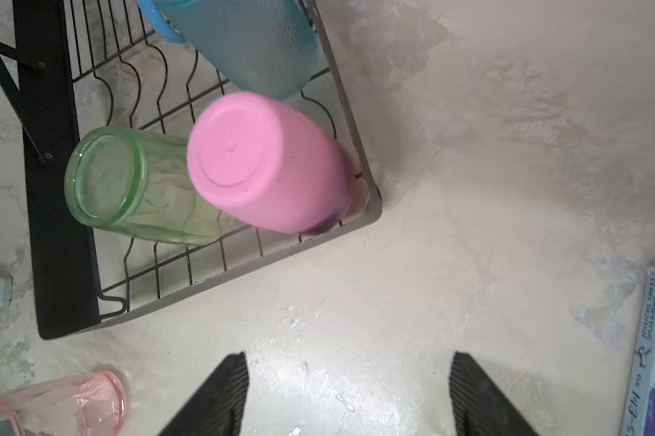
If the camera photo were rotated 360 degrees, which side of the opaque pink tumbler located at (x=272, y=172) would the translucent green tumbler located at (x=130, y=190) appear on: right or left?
Left.

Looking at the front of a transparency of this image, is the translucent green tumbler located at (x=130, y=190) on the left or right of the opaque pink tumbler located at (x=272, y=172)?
Left.

